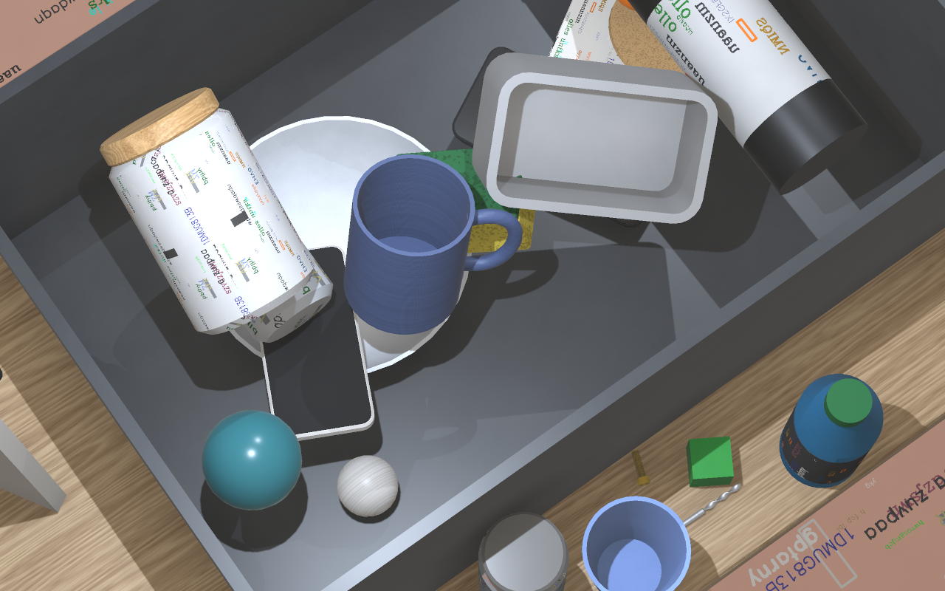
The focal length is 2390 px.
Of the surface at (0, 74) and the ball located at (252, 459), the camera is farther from the surface at (0, 74).
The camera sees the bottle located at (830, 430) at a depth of 1.6 meters.
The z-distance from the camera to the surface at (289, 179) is 1.7 meters.
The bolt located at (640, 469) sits 1.7 meters from the camera.
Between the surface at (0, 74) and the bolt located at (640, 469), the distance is 1.3 meters.
